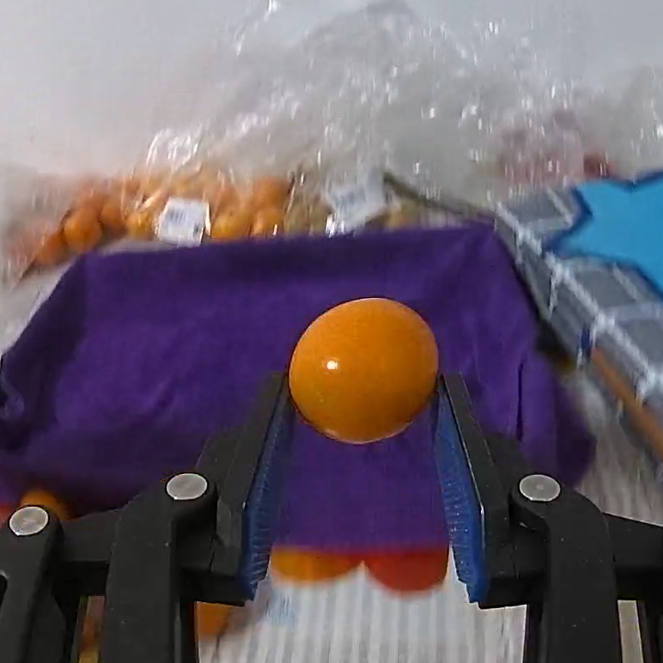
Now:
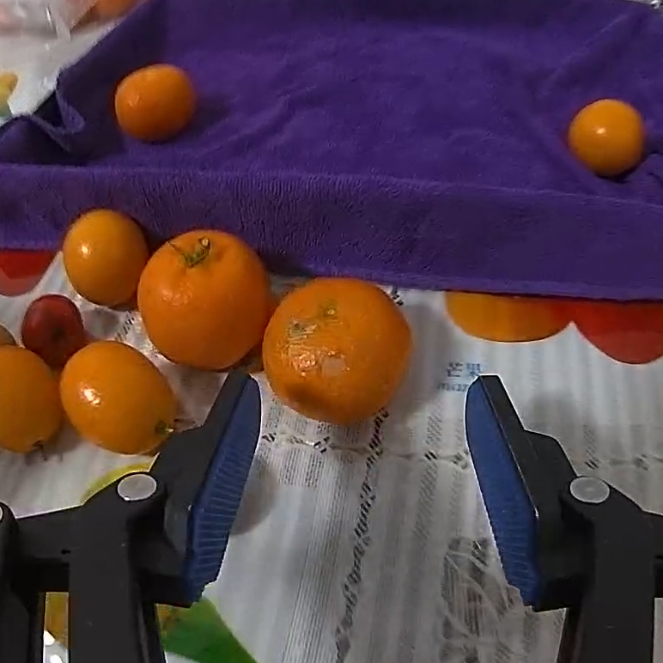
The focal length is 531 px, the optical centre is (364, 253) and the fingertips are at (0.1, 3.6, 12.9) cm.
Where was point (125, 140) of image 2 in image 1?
[58, 413]
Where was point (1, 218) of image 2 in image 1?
out of view
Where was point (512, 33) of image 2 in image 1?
[362, 279]
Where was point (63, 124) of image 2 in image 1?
[8, 405]
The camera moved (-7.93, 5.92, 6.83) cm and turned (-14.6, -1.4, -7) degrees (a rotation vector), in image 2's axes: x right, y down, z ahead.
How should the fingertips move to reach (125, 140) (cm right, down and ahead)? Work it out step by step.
Match in image 1: (58, 413)
Lens distortion: too large to triangulate
Depth ≈ 24.3 cm
Right of the camera ≈ -12.0 cm
Down from the camera ≈ -5.7 cm
From the fingertips = (right, down, depth) - fingertips = (-12.0, -5.7, 24.3) - (0.1, 3.6, 12.9) = (-12.1, -9.3, 11.4) cm
Between the fingers? no
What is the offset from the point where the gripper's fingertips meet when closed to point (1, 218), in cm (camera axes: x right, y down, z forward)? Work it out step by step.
Match in image 1: out of view, so can't triangulate
Depth ≈ 19.4 cm
Right of the camera ≈ -16.0 cm
Down from the camera ≈ -1.5 cm
From the fingertips = (right, down, depth) - fingertips = (-16.0, -1.5, 19.4) - (0.1, 3.6, 12.9) = (-16.1, -5.1, 6.5) cm
Between the fingers? no
